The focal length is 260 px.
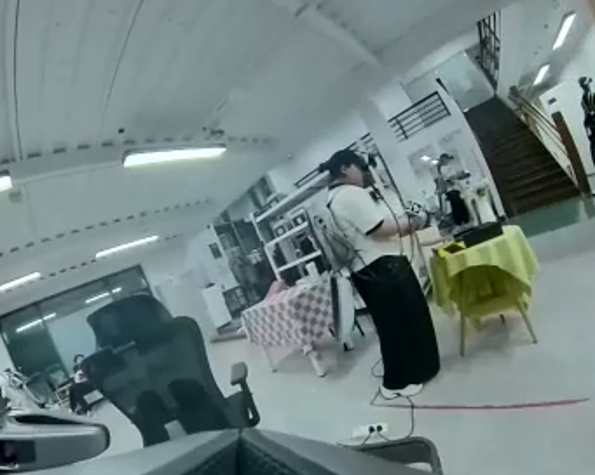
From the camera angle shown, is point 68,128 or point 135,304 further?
point 68,128

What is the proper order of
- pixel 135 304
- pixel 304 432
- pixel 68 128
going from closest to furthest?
pixel 135 304 → pixel 304 432 → pixel 68 128

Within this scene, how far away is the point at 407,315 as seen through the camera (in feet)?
4.778

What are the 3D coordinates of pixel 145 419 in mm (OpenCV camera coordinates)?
(-584, 704, 756)

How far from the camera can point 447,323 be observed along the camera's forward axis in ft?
7.213

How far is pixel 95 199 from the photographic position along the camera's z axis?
293.2 cm

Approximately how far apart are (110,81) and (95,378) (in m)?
2.132

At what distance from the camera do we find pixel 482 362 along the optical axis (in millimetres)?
1460

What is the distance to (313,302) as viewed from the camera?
2.248 metres

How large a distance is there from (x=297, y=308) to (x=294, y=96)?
8.510ft

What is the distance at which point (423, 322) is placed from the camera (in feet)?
4.852

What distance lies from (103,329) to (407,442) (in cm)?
96.8

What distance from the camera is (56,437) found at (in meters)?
0.106

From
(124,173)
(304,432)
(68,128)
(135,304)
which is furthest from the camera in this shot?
(124,173)

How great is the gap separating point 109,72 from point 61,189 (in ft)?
5.286

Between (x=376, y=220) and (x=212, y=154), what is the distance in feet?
7.379

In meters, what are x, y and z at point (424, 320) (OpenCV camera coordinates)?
(0.771, 0.456, 1.487)

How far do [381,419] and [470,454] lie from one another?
555 millimetres

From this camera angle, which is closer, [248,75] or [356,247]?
[356,247]

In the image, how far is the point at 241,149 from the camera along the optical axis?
3.634m

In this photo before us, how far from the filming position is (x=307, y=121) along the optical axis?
4.046 meters

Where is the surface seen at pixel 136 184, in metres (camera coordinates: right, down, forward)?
(-2.141, -0.825, 3.252)
